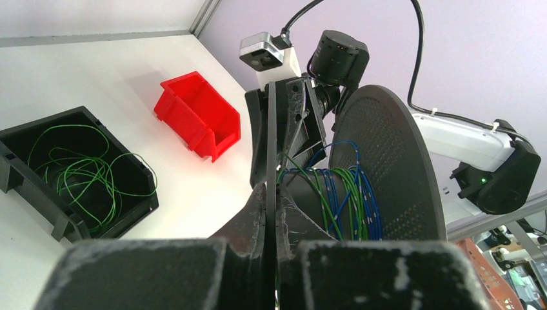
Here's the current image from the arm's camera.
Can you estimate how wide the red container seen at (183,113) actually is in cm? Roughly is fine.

13cm.

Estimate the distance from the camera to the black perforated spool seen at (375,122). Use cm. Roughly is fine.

17cm.

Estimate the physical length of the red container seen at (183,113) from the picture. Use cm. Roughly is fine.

19cm.

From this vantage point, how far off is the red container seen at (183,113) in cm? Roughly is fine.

55cm.

